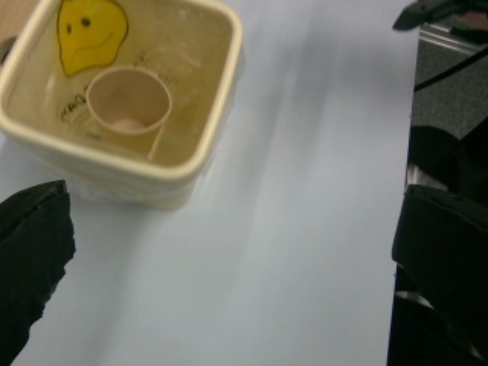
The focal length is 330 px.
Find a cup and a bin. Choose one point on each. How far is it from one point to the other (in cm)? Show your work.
Cup: at (130, 104), depth ≈ 36.5 cm
Bin: at (199, 166), depth ≈ 22.8 cm
Gap in the image plane ≈ 10.8 cm
Depth gap = 36.5 − 22.8 = 13.7 cm
Distance = √(gap in the image plane² + depth gap²) = √(10.8² + 13.7²) = 17.4 cm
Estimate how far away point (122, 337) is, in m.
0.327
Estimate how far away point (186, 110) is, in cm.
38.0
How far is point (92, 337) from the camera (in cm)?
32.6
